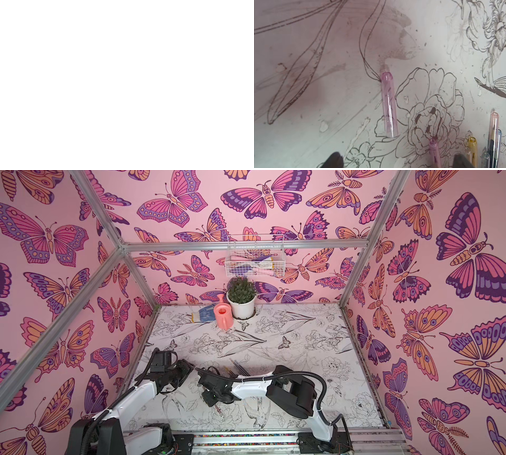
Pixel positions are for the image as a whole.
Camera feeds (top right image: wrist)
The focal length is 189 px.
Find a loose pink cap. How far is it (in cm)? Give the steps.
Pixel: (389, 101)
Endpoints: (386, 70), (392, 138)
Size in pixels = sqrt((392 - 386)^2 + (138 - 70)^2) = 68 px
Real size ≈ 5.6 cm
Distance from the camera = focal length * real size / size in pixels = 189 * 5.6 / 68 = 15.6 cm
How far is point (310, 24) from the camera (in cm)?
10.9
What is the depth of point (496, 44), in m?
0.226
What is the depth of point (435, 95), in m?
0.178
